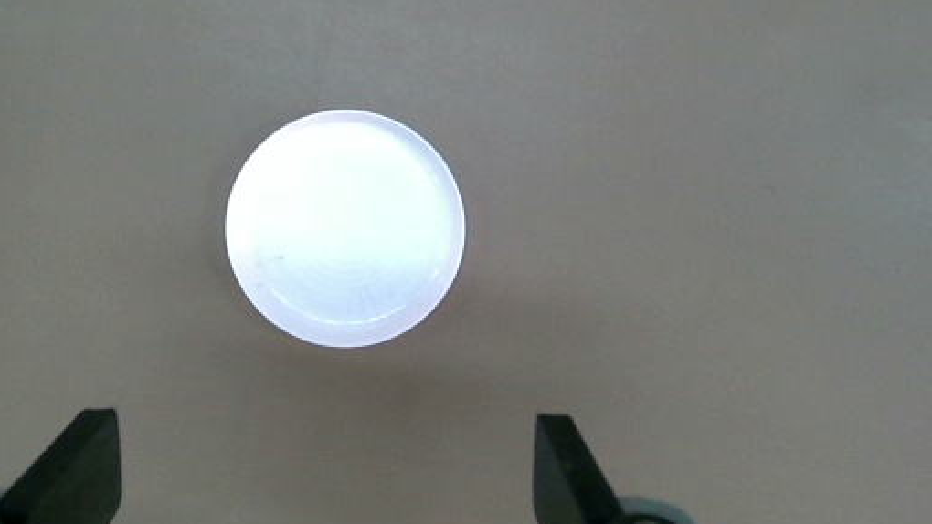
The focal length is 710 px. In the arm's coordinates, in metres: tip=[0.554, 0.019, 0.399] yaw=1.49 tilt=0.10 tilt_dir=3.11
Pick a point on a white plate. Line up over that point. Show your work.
White plate: at (348, 227)
Spot straight below the gripper: (365, 239)
Gap right in the image: about -0.013 m
Gap up in the image: about 0.010 m
Image right, in the arm's axes = (cos(yaw), sin(yaw)) = (cos(1.49), sin(1.49)) = (0.081, 0.997)
Image up, in the arm's axes = (-sin(yaw), cos(yaw)) = (-0.997, 0.081)
Move = gap right * image right + gap up * image up = -0.013 * (0.081, 0.997) + 0.010 * (-0.997, 0.081) = (-0.011, -0.012) m
New position = tip + move = (0.554, 0.019) + (-0.011, -0.012) = (0.543, 0.007) m
Length of the move = sqrt((-0.011)^2 + (-0.012)^2) = 0.016 m
Already lined up (within 0.02 m)? 0.016 < 0.02, so yes
